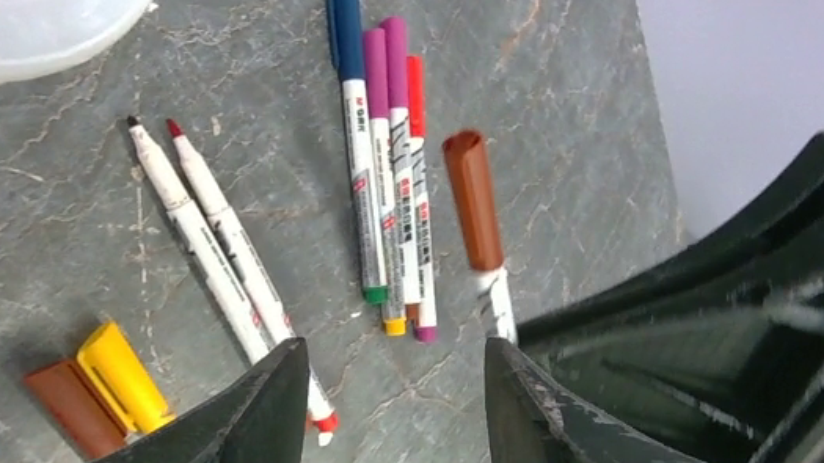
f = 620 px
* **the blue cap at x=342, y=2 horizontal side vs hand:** left
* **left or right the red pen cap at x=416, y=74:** right
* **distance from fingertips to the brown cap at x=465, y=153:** 2 in
